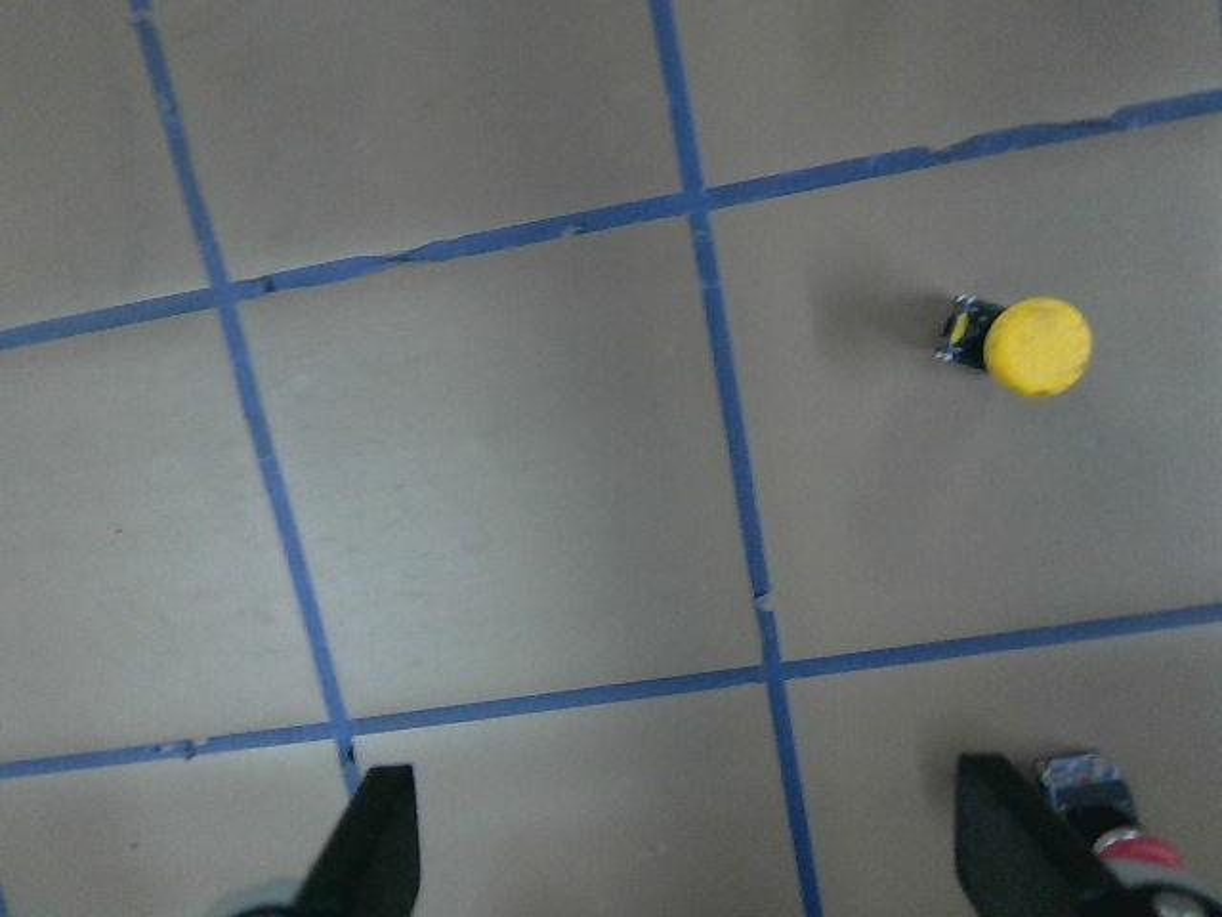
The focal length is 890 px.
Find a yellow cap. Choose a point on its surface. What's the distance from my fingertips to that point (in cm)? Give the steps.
Where the fingertips would meet: pixel (680, 781), depth ≈ 16.0 cm
Yellow cap: pixel (1037, 344), depth ≈ 33.5 cm
Ahead = object depth − fingertip depth = 33.5 − 16.0 = 17.5 cm
Right of the fingertips ≈ 14.8 cm
Down from the fingertips ≈ -10.2 cm
Distance = √(ahead² + right² + down²) = √(17.5² + 14.8² + (-10.2)²) = 25.1 cm
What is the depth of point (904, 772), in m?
0.466
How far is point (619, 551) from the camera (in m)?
0.452
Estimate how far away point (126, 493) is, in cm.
46.8
